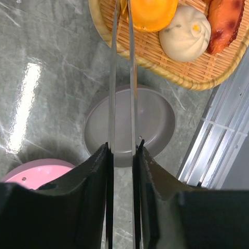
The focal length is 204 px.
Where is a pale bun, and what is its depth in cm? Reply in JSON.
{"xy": [185, 31], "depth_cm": 20.9}
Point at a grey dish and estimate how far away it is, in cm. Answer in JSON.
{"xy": [156, 122], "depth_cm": 27.0}
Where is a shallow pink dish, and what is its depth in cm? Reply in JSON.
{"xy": [35, 171], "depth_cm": 21.5}
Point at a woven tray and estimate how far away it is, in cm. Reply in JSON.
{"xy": [185, 72], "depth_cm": 24.8}
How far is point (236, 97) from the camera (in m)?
0.30
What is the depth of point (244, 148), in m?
0.34
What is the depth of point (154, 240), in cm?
6.4
